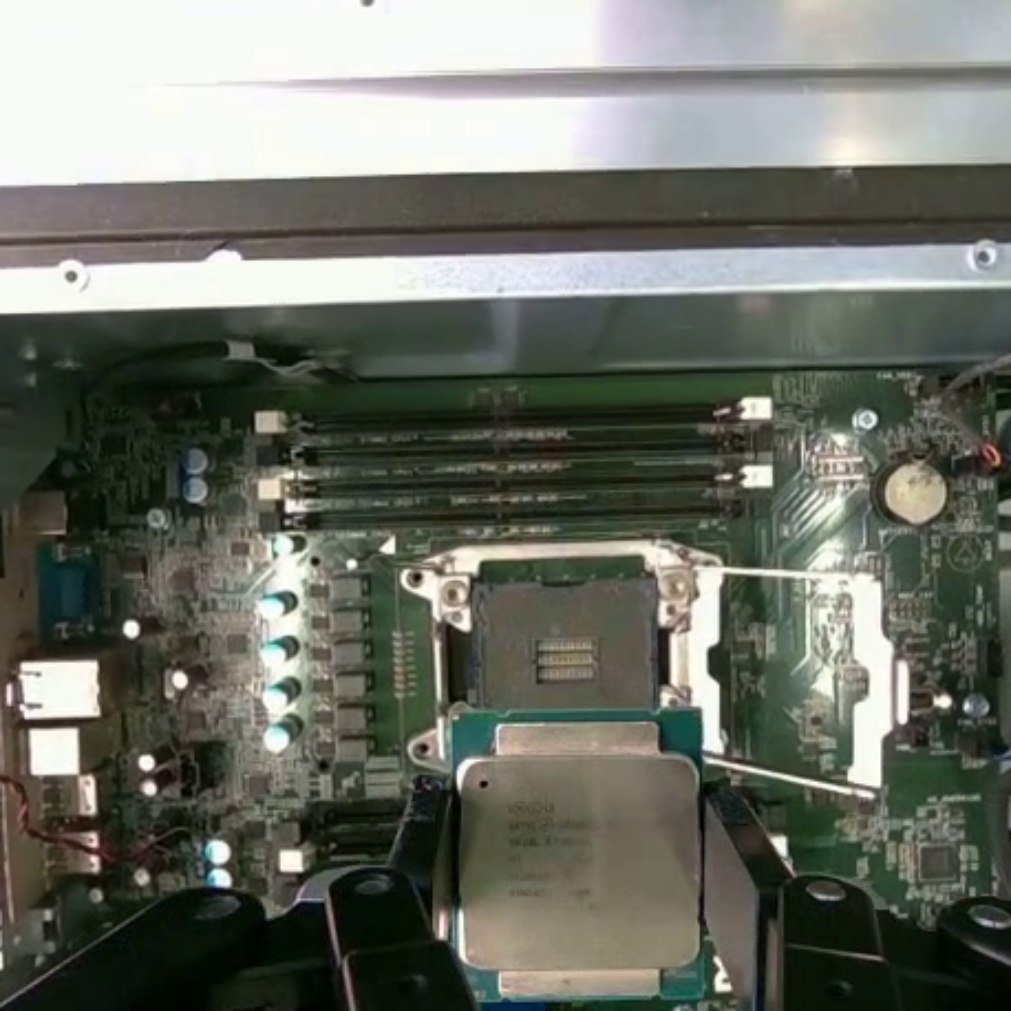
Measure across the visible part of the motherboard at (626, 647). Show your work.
Physical span ≈ 29.8 cm
Edge pixels: (51, 647), (998, 647)
Span in pixels = 998 - 51 = 947 px
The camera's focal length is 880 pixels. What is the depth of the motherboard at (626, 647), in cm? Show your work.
Depth = focal length · physical span / span in pixels = 880 · 29.8 / 947 = 27.7 cm
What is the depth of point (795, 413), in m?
0.28
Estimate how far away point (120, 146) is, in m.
0.30
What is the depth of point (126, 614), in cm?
28.2
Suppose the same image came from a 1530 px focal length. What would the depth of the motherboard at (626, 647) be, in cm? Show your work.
Depth = focal length · physical span / span in pixels = 1530 · 29.8 / 947 = 48.1 cm
